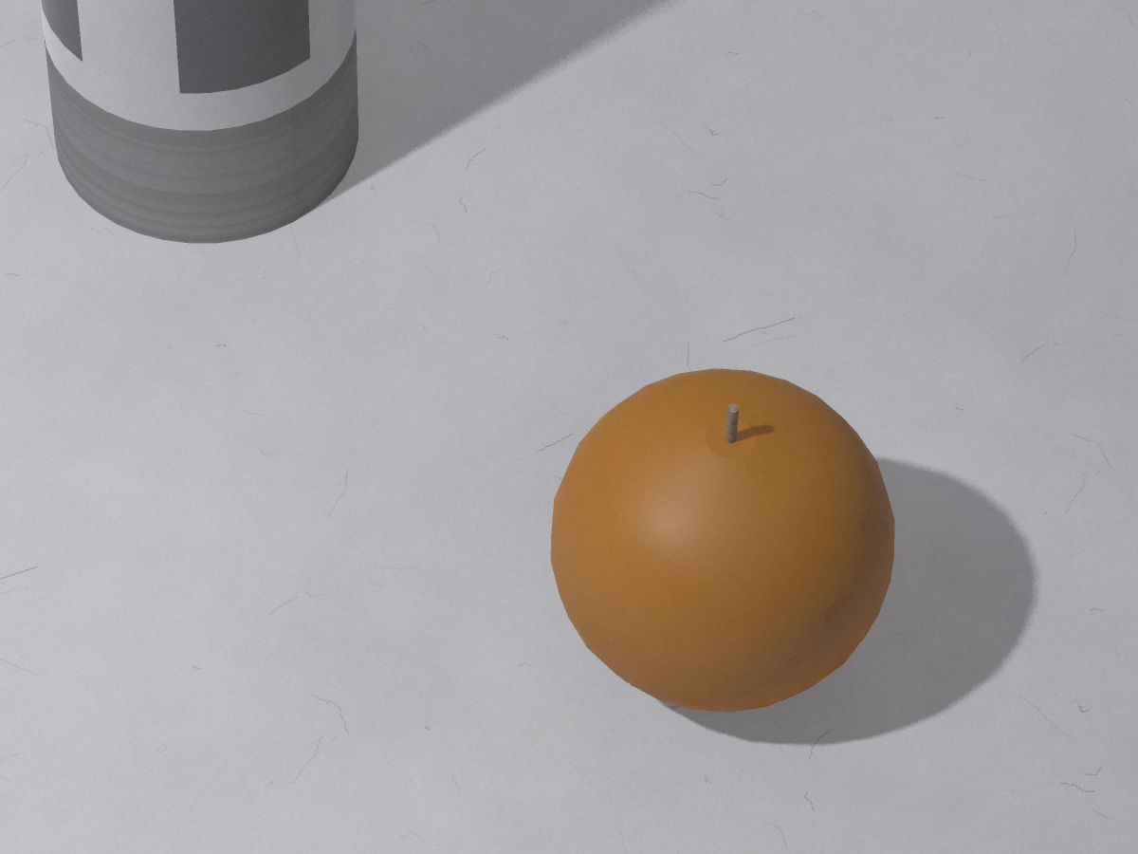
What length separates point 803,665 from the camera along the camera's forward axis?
0.91m

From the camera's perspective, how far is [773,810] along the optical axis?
93.2 cm

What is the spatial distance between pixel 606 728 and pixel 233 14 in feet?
0.61

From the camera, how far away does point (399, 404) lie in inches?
39.51

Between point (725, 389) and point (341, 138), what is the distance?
6.37 inches

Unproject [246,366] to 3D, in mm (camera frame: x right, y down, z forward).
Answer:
(-77, -14, 1010)

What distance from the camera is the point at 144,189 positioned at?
1023mm

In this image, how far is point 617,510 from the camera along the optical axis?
0.91 meters

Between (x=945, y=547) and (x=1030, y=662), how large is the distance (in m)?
0.04

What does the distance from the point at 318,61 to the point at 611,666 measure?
175 millimetres

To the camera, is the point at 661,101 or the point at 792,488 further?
the point at 661,101

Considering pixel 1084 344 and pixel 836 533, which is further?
pixel 1084 344

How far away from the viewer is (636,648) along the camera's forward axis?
0.91m

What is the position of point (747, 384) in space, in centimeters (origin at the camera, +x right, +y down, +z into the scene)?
(3.9, -0.9, 92.3)

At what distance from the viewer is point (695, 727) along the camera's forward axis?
94.6 cm

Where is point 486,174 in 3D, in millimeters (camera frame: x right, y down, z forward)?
(-20, -63, 1052)

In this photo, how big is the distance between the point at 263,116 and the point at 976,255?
17.9cm

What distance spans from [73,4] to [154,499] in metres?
0.12

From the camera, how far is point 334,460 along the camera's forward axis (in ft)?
3.26

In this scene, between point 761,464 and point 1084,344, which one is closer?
point 761,464

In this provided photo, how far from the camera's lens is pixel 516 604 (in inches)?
38.05
